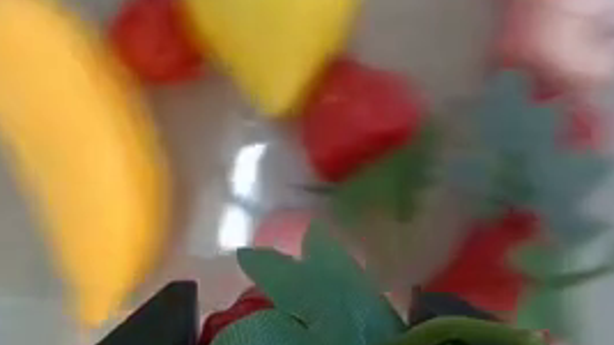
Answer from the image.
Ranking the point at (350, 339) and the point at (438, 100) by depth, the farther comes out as the point at (438, 100).
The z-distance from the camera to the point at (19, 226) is 21.0 cm.
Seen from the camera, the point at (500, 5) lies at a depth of 20.6 cm.
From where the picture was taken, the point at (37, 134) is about 17.7 cm away.
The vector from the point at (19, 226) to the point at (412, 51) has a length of 12.1 cm.
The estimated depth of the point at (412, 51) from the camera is 20.6 cm.
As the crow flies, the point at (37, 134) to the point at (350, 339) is 11.4 cm.
